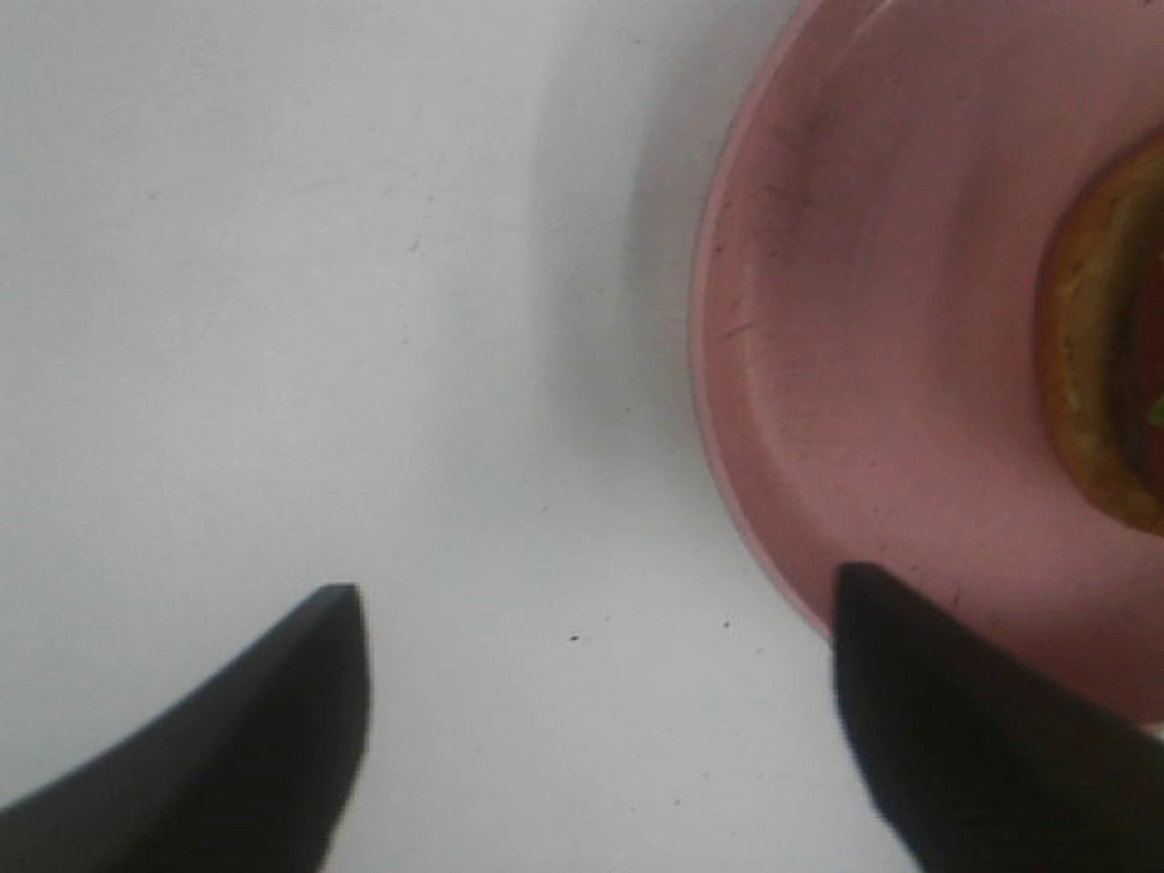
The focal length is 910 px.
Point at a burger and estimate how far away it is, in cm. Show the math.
Pixel: (1101, 348)
Opposite edges: (1099, 173), (1099, 508)
Span in the image = 508 - 173 = 335 px
Real span ≈ 7.8 cm
Distance = focal length × real span / span in the image = 910 × 7.8 / 335 = 21.2 cm
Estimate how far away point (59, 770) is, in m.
0.070
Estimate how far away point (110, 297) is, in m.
0.212
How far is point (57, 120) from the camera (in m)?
0.203
